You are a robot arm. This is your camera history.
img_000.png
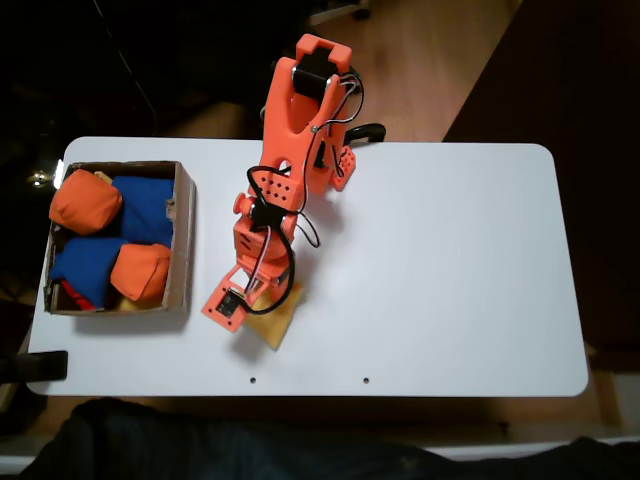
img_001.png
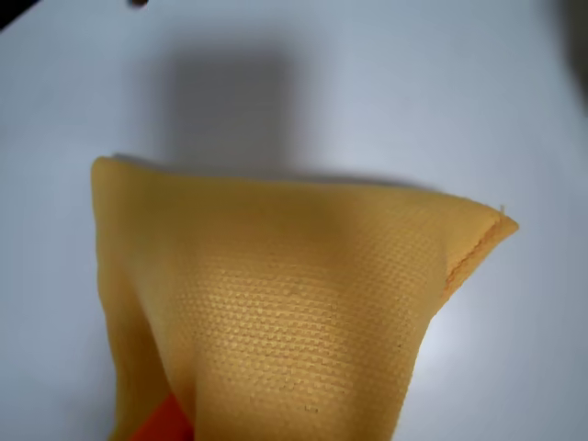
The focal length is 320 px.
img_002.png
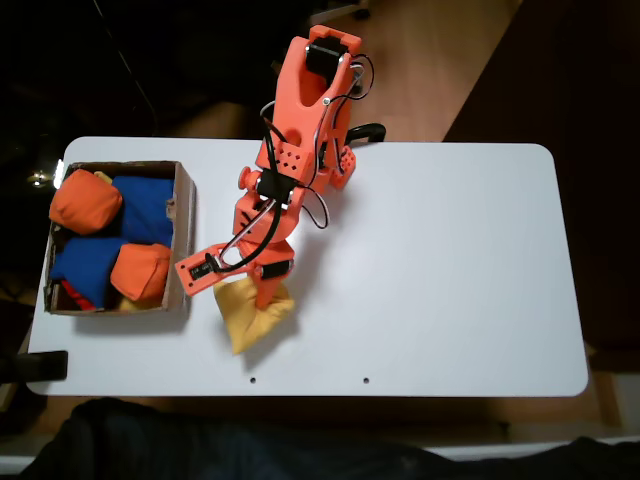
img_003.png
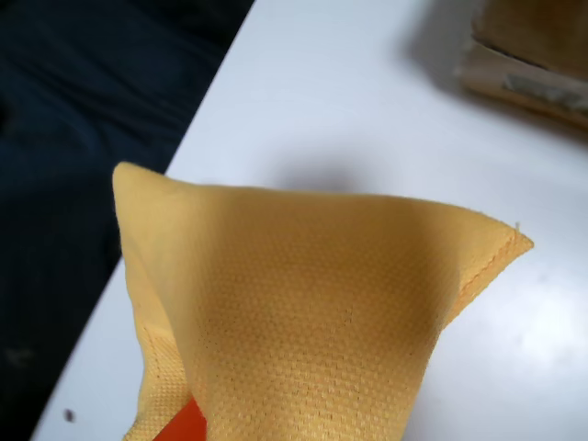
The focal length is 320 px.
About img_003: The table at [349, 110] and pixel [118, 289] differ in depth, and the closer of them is the table at [349, 110].
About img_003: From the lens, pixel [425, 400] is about 14.6 cm away.
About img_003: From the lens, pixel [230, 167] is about 19.3 cm away.
